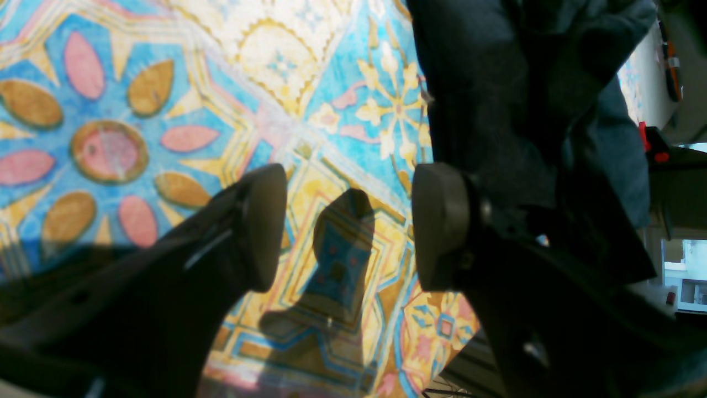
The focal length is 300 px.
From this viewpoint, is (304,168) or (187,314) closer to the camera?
(187,314)

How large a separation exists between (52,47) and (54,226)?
1.87 inches

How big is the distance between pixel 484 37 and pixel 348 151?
0.349 ft

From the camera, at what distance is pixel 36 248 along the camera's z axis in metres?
0.076

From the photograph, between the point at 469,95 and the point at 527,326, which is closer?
the point at 527,326

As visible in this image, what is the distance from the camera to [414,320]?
0.164m

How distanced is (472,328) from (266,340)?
5.55 inches

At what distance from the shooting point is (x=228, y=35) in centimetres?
10.6

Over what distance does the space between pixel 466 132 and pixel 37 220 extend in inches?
7.01

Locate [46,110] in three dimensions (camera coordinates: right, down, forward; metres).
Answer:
(-0.082, -0.024, 0.077)

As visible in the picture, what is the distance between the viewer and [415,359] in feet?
0.536

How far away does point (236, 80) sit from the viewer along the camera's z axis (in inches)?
4.25

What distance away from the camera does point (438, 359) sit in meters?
0.176

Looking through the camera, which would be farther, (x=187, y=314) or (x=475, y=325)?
(x=475, y=325)

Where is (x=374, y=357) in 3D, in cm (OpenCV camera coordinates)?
(0.7, 7.6, 14.6)

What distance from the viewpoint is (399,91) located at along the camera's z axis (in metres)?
0.160

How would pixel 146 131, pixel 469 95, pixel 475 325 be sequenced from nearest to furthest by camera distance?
pixel 146 131 → pixel 469 95 → pixel 475 325

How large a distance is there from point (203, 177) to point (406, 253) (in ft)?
0.344

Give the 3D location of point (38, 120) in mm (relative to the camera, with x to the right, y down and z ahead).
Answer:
(-83, -21, 76)

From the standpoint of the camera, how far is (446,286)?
9.1 centimetres

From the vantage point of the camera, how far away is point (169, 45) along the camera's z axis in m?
0.094

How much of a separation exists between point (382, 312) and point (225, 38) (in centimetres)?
13.5

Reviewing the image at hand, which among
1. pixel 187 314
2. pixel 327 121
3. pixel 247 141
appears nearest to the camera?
pixel 187 314
